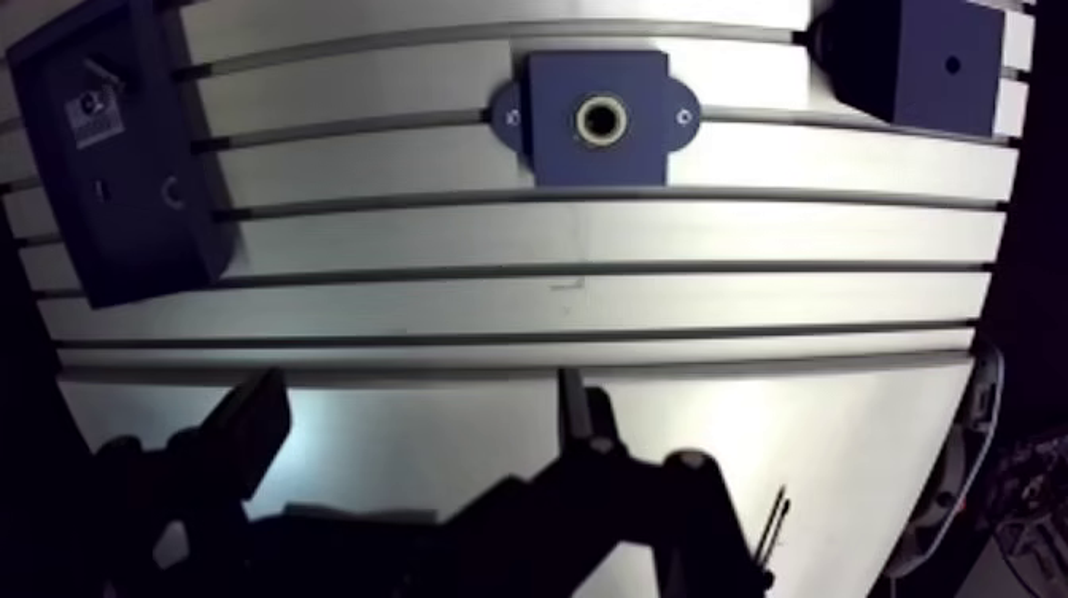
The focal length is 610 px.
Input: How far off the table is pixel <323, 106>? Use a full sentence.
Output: Pixel <323, 106> is 0.000 m above the table.
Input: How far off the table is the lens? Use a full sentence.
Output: The camera is 0.355 m above the table.
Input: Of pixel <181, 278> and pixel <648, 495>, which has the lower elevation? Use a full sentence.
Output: Of pixel <181, 278> and pixel <648, 495>, pixel <181, 278> is lower.
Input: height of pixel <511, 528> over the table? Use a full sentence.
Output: Relative to the table, the height of pixel <511, 528> is 0.287 m.
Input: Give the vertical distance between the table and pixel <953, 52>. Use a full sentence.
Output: Measured up from the table, pixel <953, 52> is at 0.074 m.
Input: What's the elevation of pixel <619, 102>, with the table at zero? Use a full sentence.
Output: Relative to the table, the height of pixel <619, 102> is 0.029 m.
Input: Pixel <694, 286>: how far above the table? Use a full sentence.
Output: Relative to the table, the height of pixel <694, 286> is 0.000 m.
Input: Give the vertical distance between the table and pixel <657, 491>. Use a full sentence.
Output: Pixel <657, 491> is 0.266 m above the table.
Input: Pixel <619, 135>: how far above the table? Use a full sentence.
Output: Measured up from the table, pixel <619, 135> is at 0.030 m.
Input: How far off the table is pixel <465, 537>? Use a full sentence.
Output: Relative to the table, the height of pixel <465, 537> is 0.289 m.
